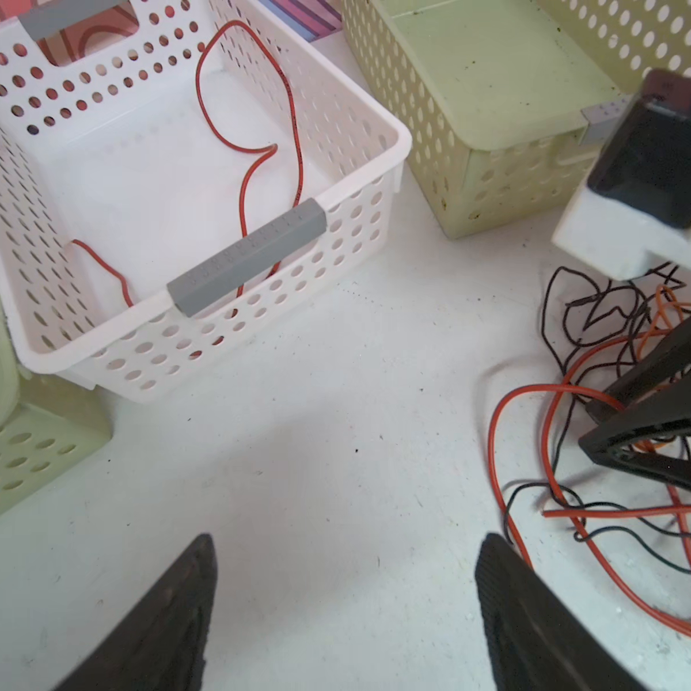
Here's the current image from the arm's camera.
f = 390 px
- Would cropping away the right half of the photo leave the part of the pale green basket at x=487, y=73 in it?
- No.
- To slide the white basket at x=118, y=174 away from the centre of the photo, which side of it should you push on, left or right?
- Right.
